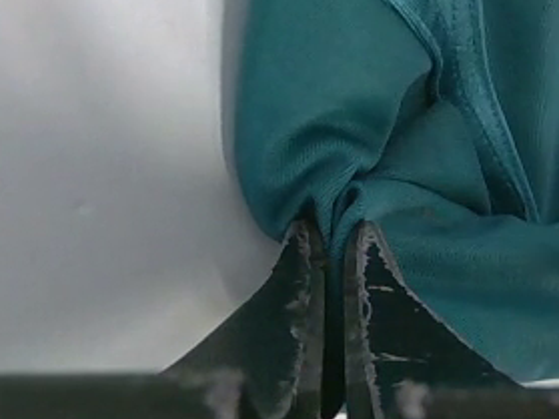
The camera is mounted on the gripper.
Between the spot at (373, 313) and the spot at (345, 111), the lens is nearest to the spot at (373, 313).
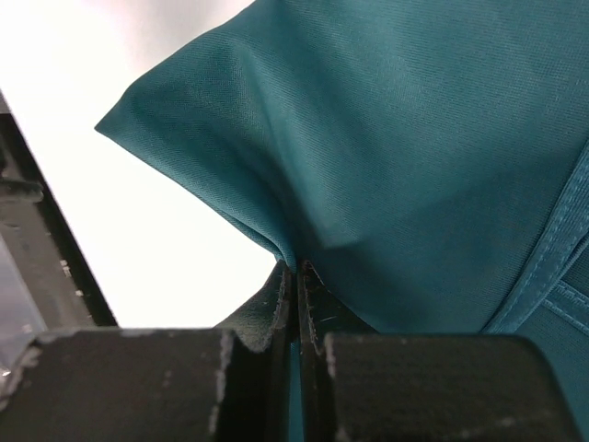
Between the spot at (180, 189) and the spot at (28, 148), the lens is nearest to the spot at (180, 189).
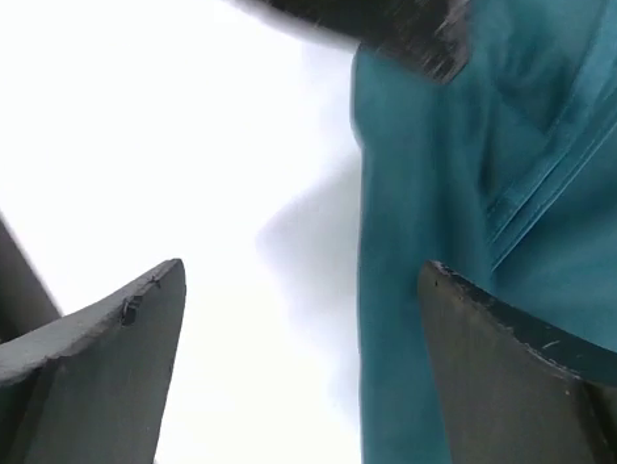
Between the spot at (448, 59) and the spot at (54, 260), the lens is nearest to the spot at (448, 59).
